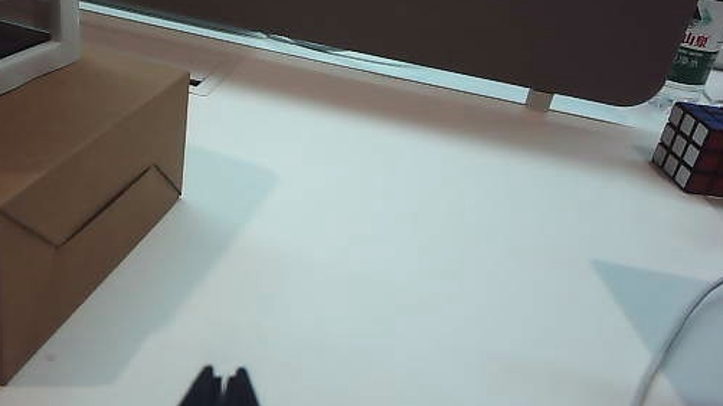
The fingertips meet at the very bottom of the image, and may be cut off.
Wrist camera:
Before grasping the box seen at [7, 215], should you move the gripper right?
Nope
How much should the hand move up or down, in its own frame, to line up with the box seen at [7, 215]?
Go 3.1 in down.
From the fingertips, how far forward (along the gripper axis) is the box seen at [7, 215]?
The box seen at [7, 215] is 5.5 in ahead.
